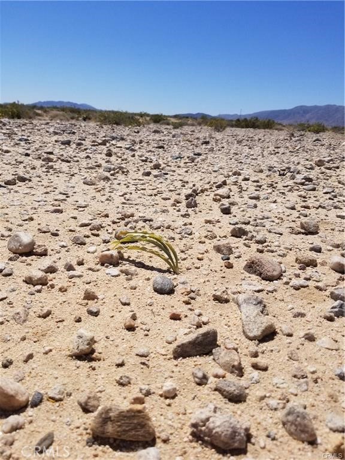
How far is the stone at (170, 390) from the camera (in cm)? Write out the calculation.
Edge pixels: (169, 381), (169, 399)
Real size ~ 2.5 cm
Apparent size = 399 - 381 = 18 px
Focal length ~ 350 px
Depth = focal length * real size / apparent size = 350 * 2.5 / 18 = 48.6 cm
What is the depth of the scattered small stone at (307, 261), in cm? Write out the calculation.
Edge pixels: (295, 257), (317, 263)
Real size ~ 6.4 cm
Apparent size = sqrt((317 - 295)**2 + (263 - 257)**2) = 23 px
Depth = focal length * real size / apparent size = 350 * 6.4 / 23 = 97.4 cm
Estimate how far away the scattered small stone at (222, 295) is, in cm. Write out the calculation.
Edge pixels: (212, 296), (229, 296)
Real size ~ 3.8 cm
Apparent size = 229 - 212 = 17 px
Depth = focal length * real size / apparent size = 350 * 3.8 / 17 = 78.2 cm
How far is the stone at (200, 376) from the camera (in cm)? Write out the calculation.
Edge pixels: (200, 368), (200, 385)
Real size ~ 3.1 cm
Apparent size = 385 - 368 = 17 px
Depth = focal length * real size / apparent size = 350 * 3.1 / 17 = 63.8 cm
